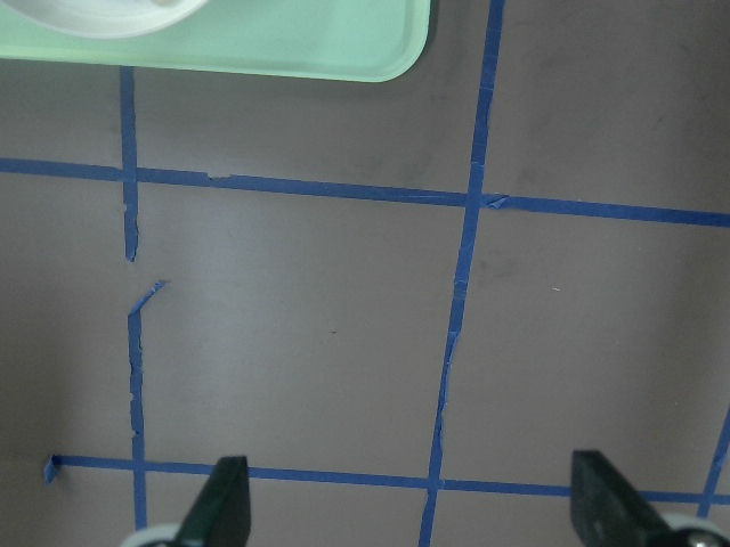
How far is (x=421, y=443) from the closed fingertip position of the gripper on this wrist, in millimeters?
285

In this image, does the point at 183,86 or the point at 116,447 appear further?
the point at 116,447

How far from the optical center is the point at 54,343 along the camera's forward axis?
40.5 cm

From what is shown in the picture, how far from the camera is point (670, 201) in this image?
38.0 cm

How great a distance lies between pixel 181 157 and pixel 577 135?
0.275 meters

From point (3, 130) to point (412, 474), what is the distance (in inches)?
15.71

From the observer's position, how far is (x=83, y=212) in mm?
377

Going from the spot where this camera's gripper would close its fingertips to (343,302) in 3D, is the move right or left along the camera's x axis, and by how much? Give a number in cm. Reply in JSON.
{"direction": "left", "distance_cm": 2.9}

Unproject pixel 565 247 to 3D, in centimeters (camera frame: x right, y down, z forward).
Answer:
(14.6, -2.0, 38.9)

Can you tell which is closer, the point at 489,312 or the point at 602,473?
the point at 602,473

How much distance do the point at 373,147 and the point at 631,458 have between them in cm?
33.1

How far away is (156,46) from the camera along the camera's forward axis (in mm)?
346

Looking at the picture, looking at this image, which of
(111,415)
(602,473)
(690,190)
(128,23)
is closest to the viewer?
(602,473)

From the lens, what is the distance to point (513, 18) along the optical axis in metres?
0.346

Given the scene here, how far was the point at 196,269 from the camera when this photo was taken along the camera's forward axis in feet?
1.279

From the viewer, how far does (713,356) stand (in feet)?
1.359

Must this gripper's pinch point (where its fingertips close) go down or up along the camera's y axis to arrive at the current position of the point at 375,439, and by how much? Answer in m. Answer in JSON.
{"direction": "down", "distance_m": 0.076}

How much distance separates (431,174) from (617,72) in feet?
0.463

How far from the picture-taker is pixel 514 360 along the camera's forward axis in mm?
413

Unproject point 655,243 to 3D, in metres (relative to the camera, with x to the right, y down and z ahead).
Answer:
(0.212, -0.024, 0.389)

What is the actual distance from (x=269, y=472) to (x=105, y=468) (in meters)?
0.135

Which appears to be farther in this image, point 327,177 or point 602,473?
point 327,177

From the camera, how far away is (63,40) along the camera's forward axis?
34.5 centimetres

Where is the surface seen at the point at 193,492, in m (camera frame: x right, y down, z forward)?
(-0.145, 0.182, 0.443)

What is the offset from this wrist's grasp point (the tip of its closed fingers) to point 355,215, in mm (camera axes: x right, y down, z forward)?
(-20, -101, 220)

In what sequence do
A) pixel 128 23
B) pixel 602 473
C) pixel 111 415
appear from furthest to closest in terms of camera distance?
pixel 111 415
pixel 128 23
pixel 602 473

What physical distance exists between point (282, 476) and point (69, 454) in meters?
0.175
